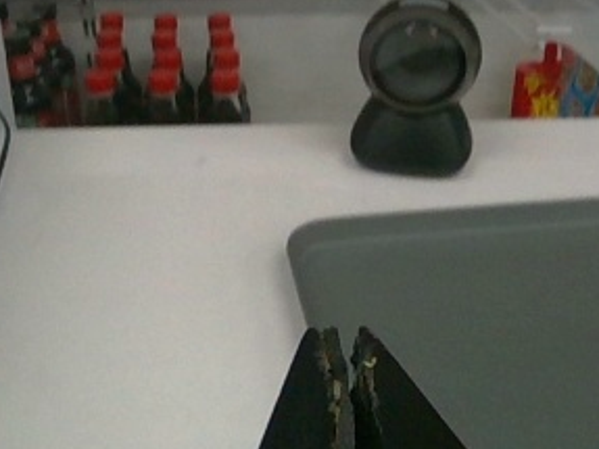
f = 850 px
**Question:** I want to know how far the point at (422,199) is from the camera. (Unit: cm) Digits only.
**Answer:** 63.5

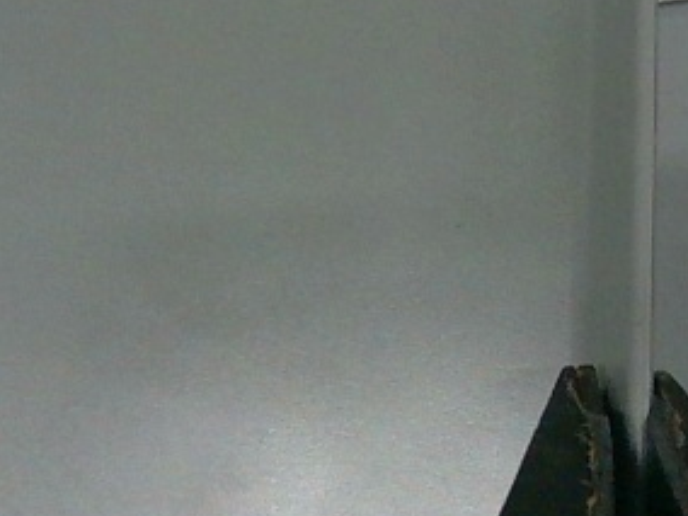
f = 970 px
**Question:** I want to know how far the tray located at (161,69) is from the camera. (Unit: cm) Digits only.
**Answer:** 13.9

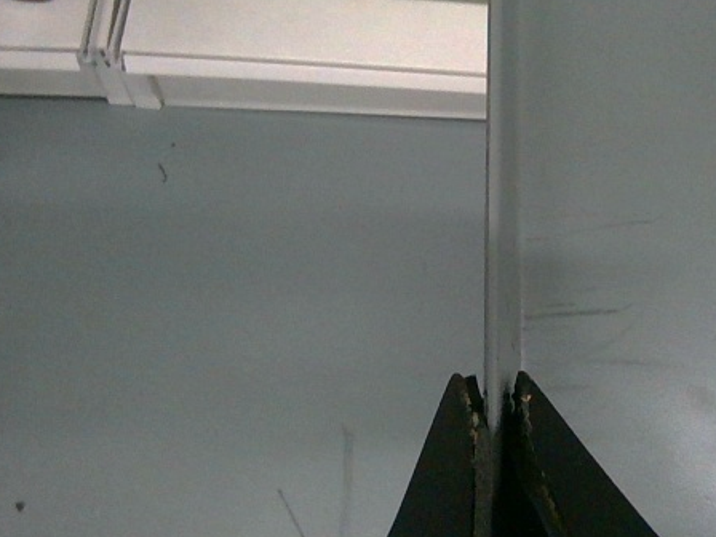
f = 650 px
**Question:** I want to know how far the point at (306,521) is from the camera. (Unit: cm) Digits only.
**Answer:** 87.6

